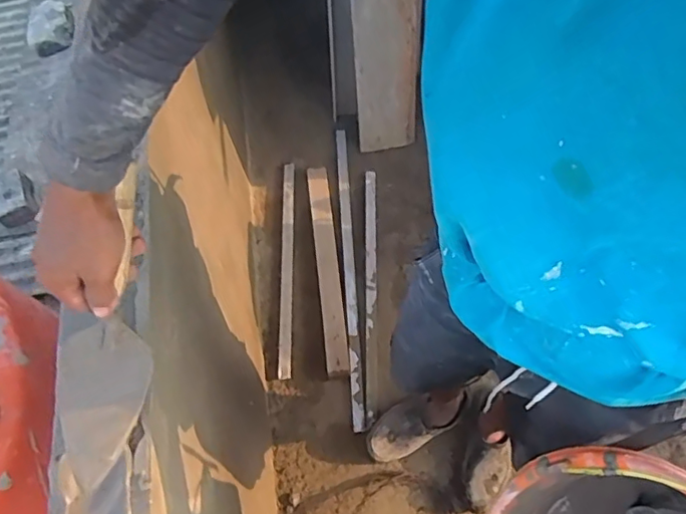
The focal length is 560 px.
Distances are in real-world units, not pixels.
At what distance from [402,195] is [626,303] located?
1.214m

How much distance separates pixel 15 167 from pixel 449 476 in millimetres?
2204

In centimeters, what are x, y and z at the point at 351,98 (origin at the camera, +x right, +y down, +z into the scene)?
(2.5, -46.9, 167.3)

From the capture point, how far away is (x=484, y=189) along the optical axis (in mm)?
363

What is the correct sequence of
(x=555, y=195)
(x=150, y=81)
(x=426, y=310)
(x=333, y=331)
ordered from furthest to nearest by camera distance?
(x=333, y=331)
(x=426, y=310)
(x=150, y=81)
(x=555, y=195)

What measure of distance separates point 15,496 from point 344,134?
1.200 meters

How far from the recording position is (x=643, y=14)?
20.3cm

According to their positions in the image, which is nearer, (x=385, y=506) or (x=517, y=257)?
(x=517, y=257)

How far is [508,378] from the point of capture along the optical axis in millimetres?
604

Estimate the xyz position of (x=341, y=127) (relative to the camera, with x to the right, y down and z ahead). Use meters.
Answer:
(-0.004, -0.385, 1.680)

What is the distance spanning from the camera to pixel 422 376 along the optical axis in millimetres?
859

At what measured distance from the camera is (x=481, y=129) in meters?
0.325

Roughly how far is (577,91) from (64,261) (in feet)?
1.207

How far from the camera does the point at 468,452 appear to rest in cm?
125.8

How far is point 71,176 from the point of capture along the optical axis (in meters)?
0.405

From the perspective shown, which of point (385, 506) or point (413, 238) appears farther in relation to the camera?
point (413, 238)

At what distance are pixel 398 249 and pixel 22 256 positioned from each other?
168.6cm

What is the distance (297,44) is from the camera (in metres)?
1.465

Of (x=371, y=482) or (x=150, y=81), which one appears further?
(x=371, y=482)

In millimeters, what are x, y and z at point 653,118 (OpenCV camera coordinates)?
(130, -58, 235)

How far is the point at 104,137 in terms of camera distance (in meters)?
0.404

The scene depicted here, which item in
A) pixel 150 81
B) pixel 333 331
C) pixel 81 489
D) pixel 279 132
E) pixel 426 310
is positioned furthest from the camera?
pixel 279 132

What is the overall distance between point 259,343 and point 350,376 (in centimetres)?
24.9
